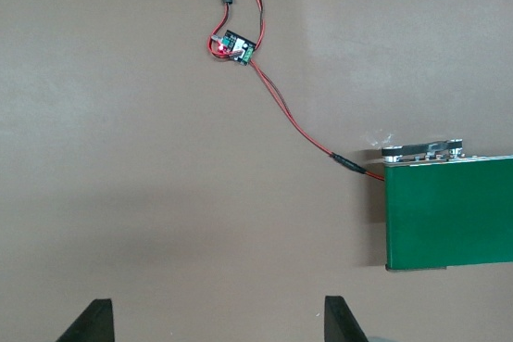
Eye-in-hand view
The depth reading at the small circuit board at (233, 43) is 531 mm.
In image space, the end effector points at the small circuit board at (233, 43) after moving up.
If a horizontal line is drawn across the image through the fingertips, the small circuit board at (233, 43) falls above it.
